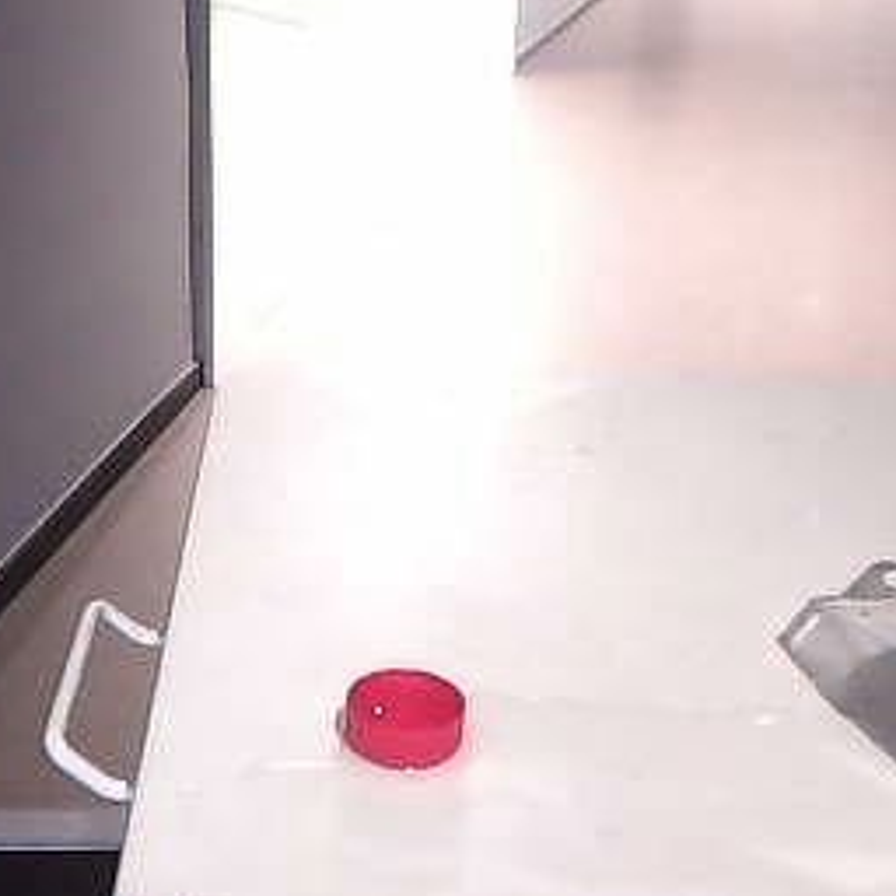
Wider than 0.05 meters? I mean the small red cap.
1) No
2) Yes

1

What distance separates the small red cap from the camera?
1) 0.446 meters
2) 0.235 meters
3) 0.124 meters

1

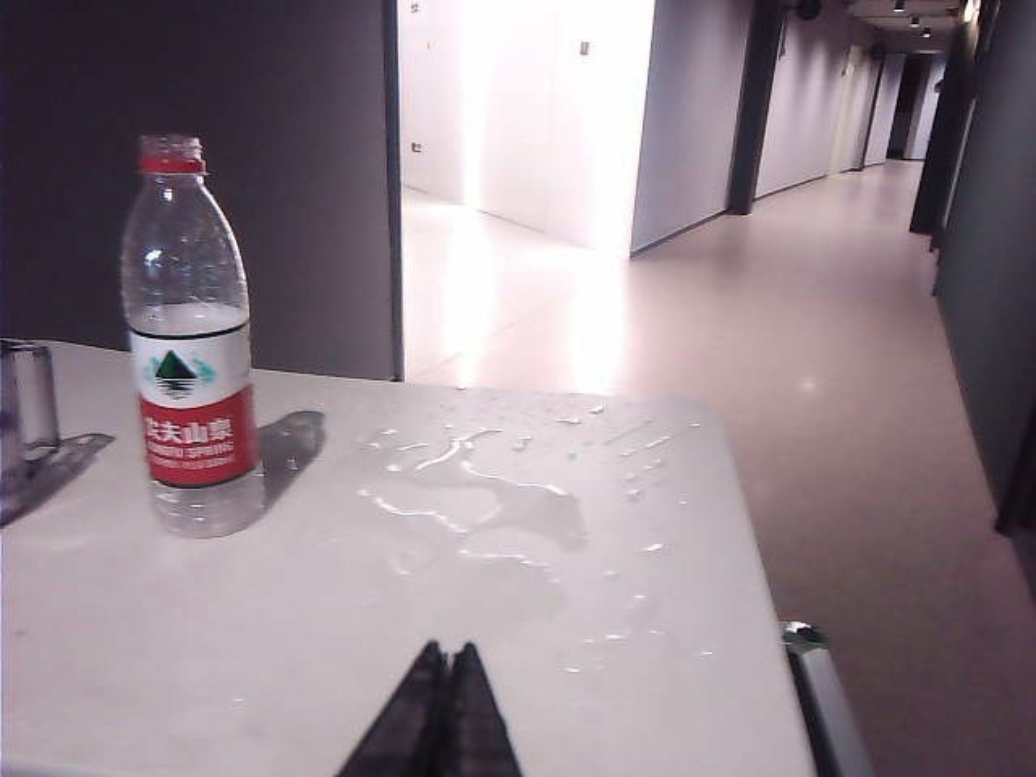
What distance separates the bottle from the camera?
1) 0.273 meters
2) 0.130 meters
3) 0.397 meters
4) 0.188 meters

3

